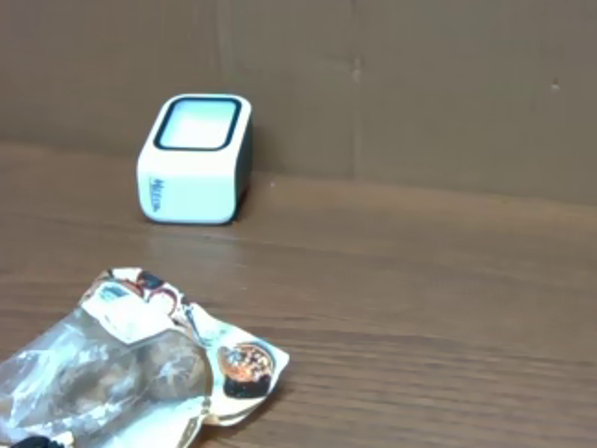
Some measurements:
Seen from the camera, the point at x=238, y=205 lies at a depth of 24 inches.
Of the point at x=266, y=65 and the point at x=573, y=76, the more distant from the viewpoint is the point at x=266, y=65.
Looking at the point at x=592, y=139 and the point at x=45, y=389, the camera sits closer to the point at x=45, y=389.
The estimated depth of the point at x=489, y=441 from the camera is 12 inches.
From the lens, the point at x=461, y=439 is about 13 inches away.
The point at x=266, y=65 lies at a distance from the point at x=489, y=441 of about 18 inches.
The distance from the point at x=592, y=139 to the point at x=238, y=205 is 14 inches.
